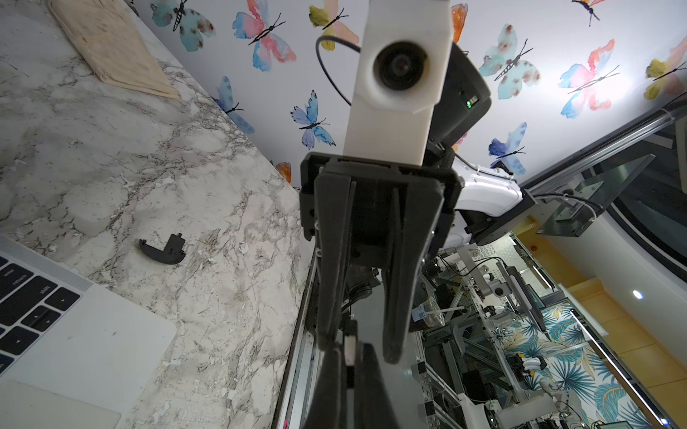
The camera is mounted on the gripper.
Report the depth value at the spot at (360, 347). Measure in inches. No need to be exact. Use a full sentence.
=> Seen from the camera, the spot at (360, 347) lies at a depth of 3 inches.
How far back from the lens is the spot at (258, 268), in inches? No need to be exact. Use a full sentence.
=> The range from the camera to the spot at (258, 268) is 18 inches.
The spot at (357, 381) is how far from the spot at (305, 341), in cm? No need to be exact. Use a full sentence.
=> A string stretched from the spot at (305, 341) to the spot at (357, 381) would measure 43 centimeters.
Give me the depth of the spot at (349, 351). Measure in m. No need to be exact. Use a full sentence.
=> From where the picture was taken, the spot at (349, 351) is about 0.09 meters away.
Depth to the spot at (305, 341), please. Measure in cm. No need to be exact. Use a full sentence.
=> Looking through the camera, the spot at (305, 341) is about 46 centimeters away.
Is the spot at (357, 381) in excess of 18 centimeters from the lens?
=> nope
